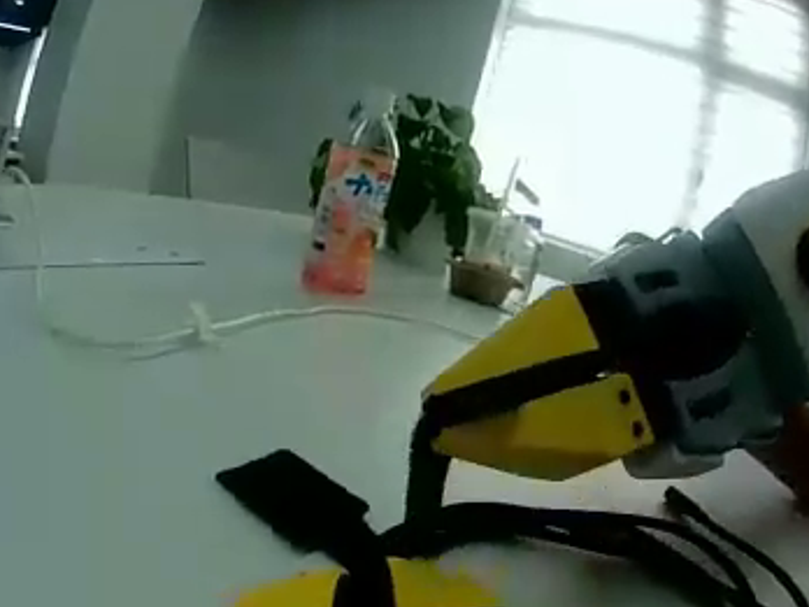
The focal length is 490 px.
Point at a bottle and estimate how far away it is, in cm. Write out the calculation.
Location: (359, 166)
Edge pixels: (321, 185), (387, 199)
Apparent size = √((387 - 321)² + (199 - 185)²) = 67 px
Physical size ≈ 6.1 cm
Distance from the camera = focal length · physical size / apparent size = 490 · 6.1 / 67 = 44.6 cm
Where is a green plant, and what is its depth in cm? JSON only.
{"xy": [435, 177], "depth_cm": 78.6}
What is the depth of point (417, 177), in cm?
78.9
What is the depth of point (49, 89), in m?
2.022
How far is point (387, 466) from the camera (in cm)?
19.6
